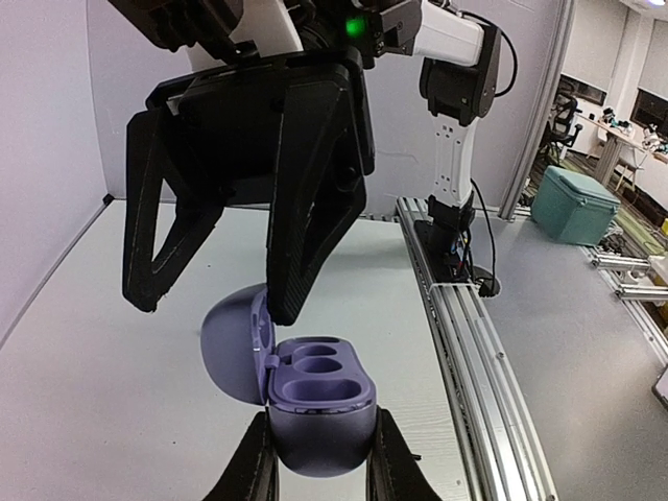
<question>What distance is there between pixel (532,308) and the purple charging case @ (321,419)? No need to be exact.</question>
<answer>approx. 68 centimeters</answer>
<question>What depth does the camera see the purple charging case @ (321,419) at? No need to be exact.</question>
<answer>approx. 7 centimeters</answer>
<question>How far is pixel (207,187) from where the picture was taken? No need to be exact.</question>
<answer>approx. 17 centimeters</answer>
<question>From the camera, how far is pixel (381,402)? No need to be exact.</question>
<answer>approx. 44 centimeters</answer>
